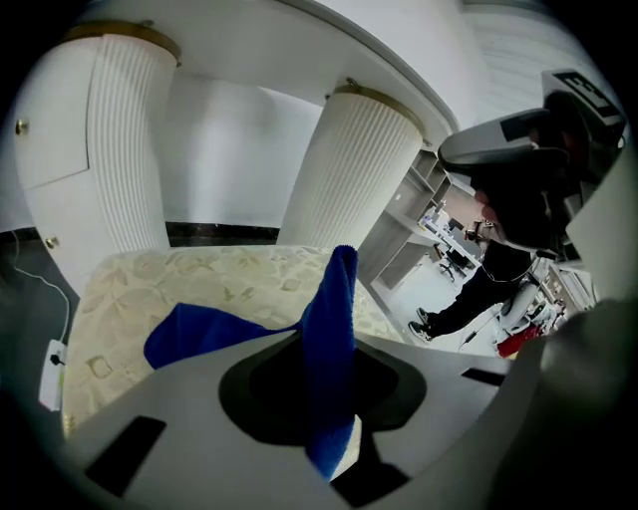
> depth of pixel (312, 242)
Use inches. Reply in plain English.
From where the picture was taken, pixel (312, 242) is about 17.1 inches away.
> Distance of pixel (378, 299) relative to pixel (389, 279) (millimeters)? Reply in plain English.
Measured in 3D, the distance from pixel (389, 279) to pixel (378, 299) is 752 millimeters.
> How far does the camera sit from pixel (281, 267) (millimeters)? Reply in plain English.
Looking through the camera, pixel (281, 267) is about 170 millimeters away.
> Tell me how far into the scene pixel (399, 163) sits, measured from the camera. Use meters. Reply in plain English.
Pixel (399, 163) appears at a camera distance of 0.301 meters.
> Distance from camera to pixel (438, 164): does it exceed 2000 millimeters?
No
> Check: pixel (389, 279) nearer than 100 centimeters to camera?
No
